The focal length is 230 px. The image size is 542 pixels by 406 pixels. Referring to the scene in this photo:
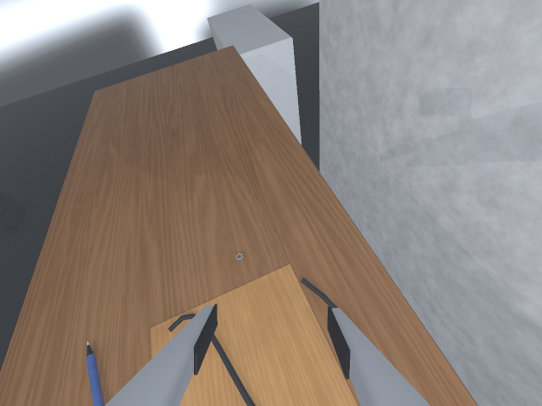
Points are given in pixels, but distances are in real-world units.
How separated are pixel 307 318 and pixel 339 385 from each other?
0.07m

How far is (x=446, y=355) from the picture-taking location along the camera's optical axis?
0.90 m

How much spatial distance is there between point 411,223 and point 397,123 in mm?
350

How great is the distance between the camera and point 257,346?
0.27 meters

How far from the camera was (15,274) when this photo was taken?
157.9cm

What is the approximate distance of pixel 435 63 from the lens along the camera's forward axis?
51.1 cm

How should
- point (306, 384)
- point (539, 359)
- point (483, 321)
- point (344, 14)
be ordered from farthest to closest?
1. point (344, 14)
2. point (483, 321)
3. point (539, 359)
4. point (306, 384)

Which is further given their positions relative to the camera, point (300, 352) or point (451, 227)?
point (451, 227)

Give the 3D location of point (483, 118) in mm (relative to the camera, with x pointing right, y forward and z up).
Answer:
(423, 457, 167)

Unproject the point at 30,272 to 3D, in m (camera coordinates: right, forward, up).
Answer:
(-1.638, 1.566, -0.475)

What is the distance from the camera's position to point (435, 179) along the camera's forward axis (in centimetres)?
63.1

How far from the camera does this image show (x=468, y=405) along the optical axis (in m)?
0.22

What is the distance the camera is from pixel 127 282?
1.165ft

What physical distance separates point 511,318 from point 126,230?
890 mm

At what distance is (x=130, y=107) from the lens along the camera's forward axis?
2.299 ft

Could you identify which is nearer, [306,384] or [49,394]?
[306,384]

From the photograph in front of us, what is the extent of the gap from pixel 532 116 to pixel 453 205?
0.27 m
